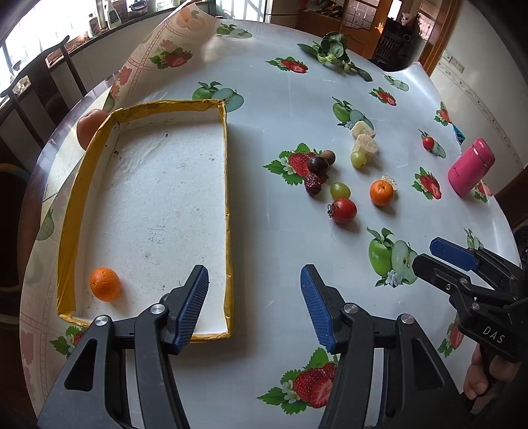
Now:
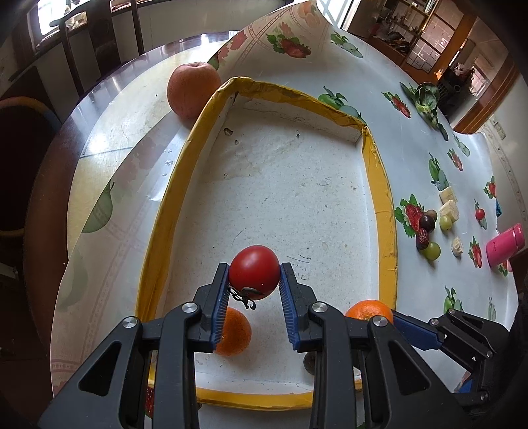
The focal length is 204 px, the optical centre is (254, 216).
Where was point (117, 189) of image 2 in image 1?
[55, 213]
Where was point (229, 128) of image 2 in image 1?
[117, 150]
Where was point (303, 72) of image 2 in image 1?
[182, 76]
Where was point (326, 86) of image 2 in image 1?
[201, 80]
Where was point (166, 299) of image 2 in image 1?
[83, 272]
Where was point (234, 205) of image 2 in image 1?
[116, 203]
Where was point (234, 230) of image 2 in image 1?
[115, 219]
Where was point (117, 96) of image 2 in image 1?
[61, 147]
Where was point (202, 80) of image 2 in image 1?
[92, 124]
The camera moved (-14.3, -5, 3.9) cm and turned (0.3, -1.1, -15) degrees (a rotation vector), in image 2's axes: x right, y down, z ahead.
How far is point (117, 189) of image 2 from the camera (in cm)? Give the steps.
Same point in image 1: (55, 213)
Lens distortion: too large to triangulate
Depth ≈ 14.9 cm
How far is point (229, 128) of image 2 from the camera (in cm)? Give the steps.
Same point in image 1: (117, 150)
Lens distortion: too large to triangulate
Depth ≈ 21.4 cm
